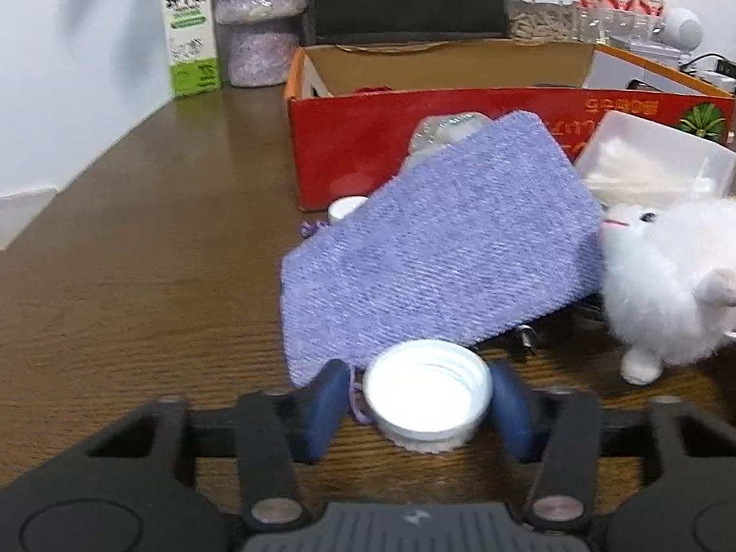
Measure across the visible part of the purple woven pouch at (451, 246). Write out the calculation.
Actual span: about 14.0 cm
Endpoints: (281, 321), (586, 187)
Apparent span = sqrt((586 - 281)^2 + (321 - 187)^2) = 333 px
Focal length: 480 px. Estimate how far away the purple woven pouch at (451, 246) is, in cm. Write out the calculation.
Depth = focal length * actual span / apparent span = 480 * 14.0 / 333 = 20.2 cm
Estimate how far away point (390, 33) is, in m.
0.60
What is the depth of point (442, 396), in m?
0.15
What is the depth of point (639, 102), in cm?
28.5
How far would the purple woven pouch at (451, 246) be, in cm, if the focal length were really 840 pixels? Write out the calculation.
Depth = focal length * actual span / apparent span = 840 * 14.0 / 333 = 35.3 cm
